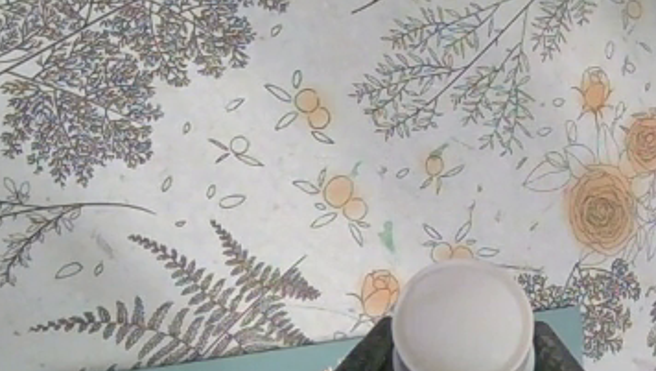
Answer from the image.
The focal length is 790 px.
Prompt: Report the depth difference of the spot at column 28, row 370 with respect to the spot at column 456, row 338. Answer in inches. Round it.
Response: 8 in farther.

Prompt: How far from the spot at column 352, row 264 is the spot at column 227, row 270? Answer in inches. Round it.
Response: It comes to 2 in.

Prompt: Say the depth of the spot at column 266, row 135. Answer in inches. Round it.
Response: 12 in or so.

